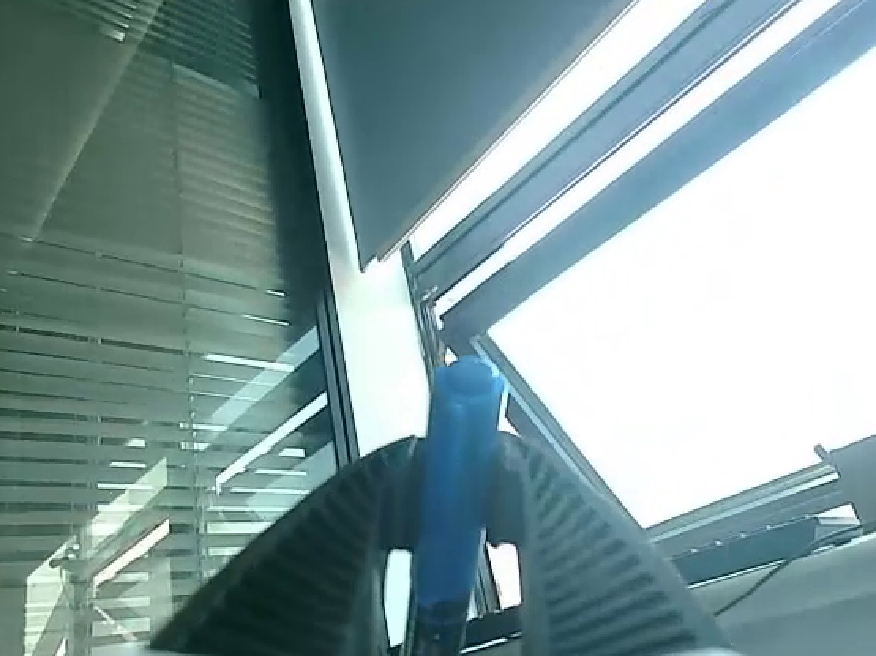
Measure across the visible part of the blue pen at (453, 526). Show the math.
Real size ≈ 1.1 cm
Edges: (418, 522), (484, 531)
Size in pixels = √((484 - 418)² + (531 - 522)²) = 67 px
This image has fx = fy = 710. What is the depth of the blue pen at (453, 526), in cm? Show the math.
Depth = focal length × real size / size in pixels = 710 × 1.1 / 67 = 11.7 cm
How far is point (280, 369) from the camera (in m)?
0.894
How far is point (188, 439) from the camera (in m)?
0.776
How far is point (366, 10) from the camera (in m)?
1.070
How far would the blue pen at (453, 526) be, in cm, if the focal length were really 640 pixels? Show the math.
Depth = focal length × real size / size in pixels = 640 × 1.1 / 67 = 10.5 cm
